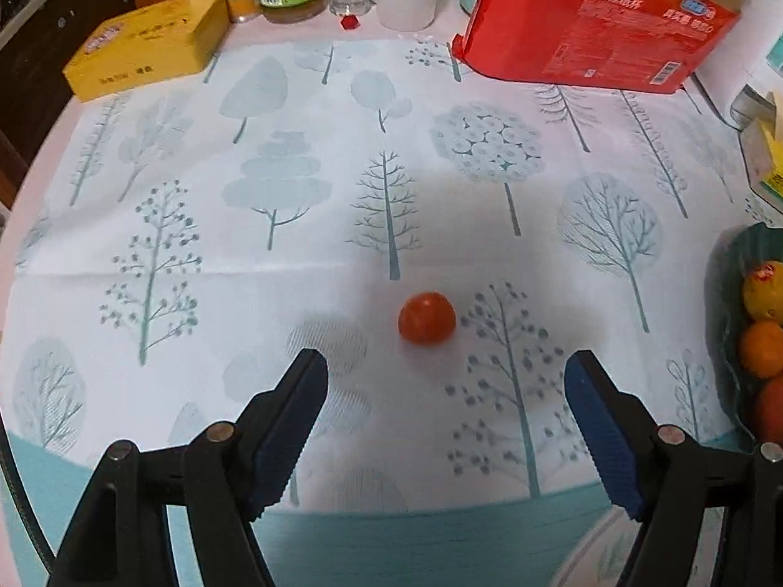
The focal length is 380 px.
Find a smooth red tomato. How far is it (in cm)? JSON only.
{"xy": [428, 319], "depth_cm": 19.4}
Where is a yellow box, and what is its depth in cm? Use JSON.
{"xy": [164, 40], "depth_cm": 24.5}
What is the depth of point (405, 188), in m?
0.255
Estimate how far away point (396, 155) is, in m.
0.267
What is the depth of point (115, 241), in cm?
20.3
